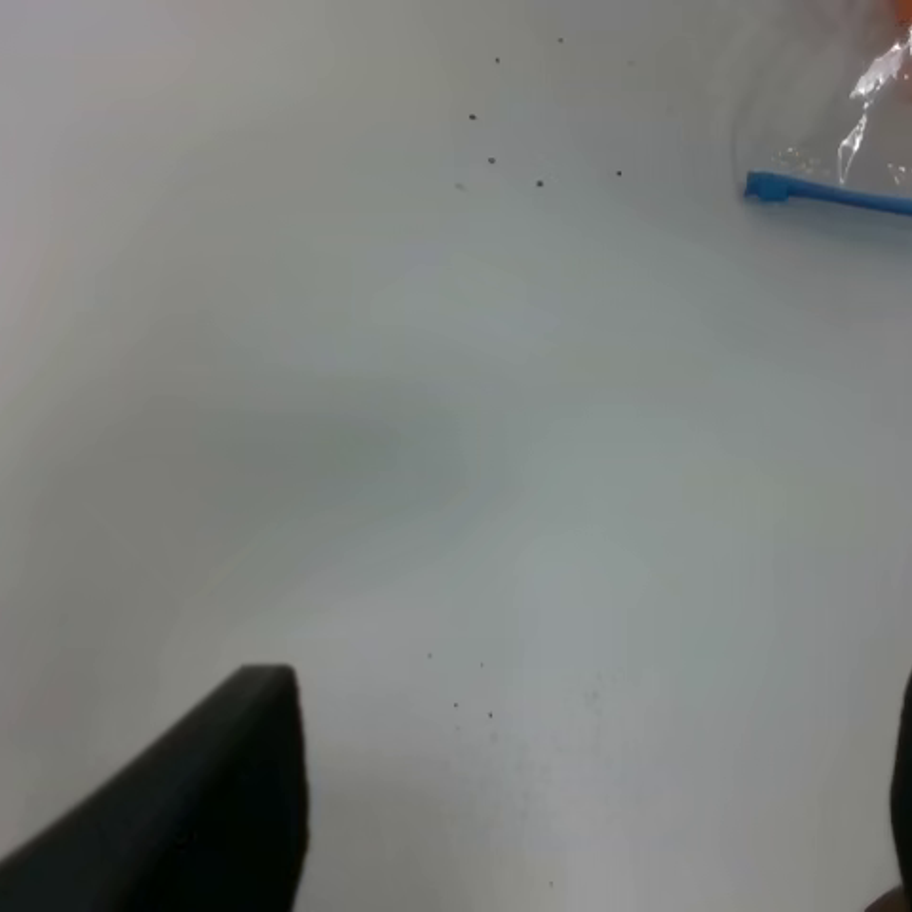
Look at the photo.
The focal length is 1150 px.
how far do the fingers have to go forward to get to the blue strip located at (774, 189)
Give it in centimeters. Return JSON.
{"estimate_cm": 36.3}
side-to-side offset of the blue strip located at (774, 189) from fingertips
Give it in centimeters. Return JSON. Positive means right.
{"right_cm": 7.9}
